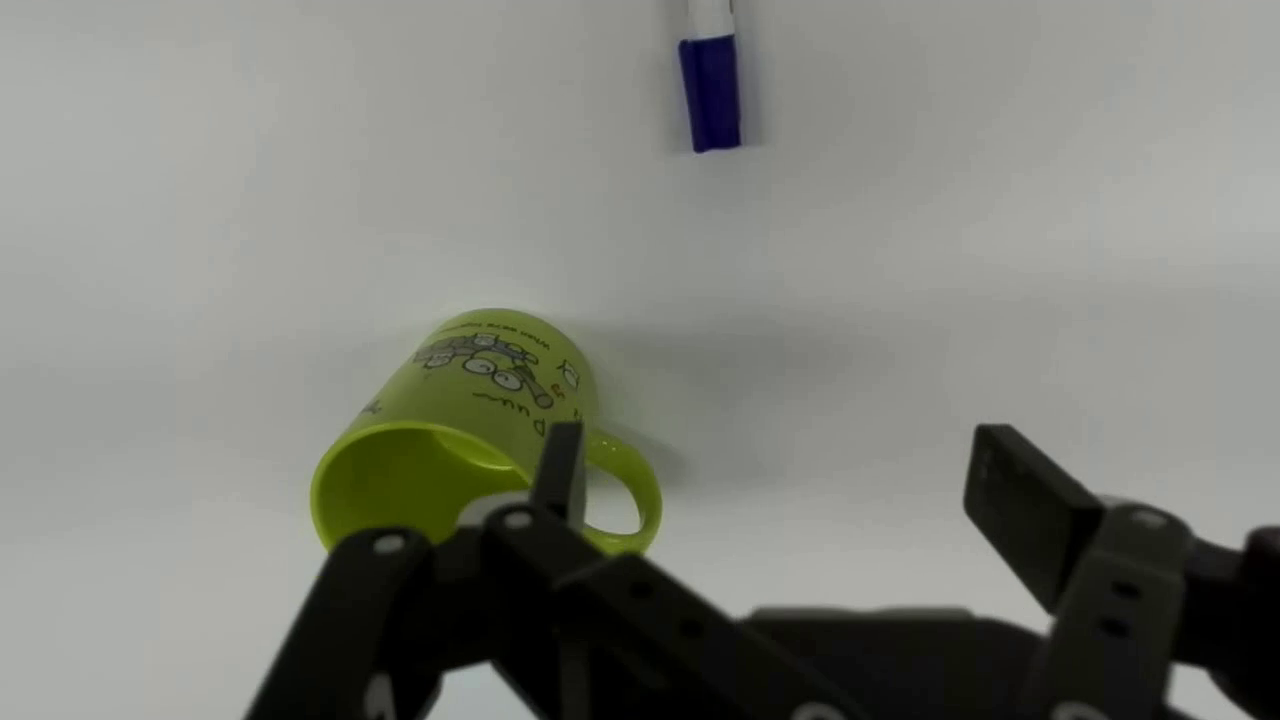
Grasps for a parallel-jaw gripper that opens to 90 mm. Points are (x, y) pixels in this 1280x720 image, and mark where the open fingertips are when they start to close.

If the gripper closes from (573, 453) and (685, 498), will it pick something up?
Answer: Yes

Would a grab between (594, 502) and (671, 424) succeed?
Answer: Yes

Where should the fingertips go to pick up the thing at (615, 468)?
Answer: [[607, 490], [657, 437]]

